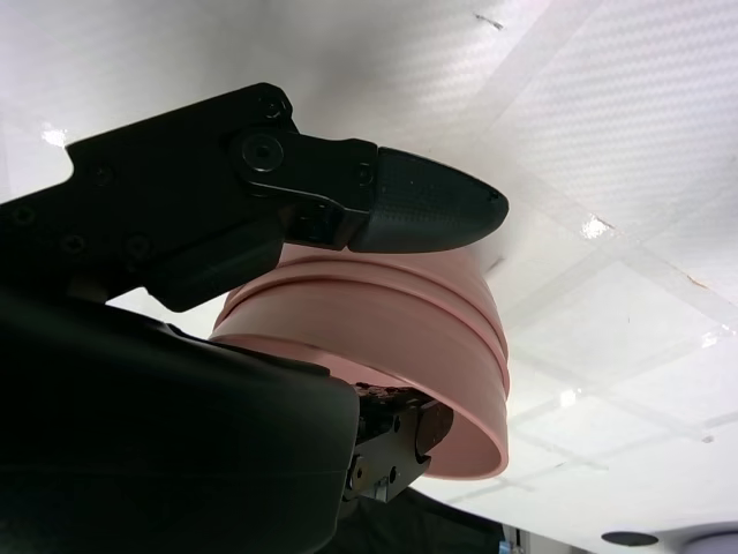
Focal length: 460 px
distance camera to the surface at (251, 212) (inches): 3.2
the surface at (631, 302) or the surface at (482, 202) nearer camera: surface at (482, 202)
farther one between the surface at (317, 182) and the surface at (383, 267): surface at (383, 267)
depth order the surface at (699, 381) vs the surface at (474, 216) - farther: surface at (699, 381)
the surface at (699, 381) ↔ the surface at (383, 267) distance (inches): 9.4
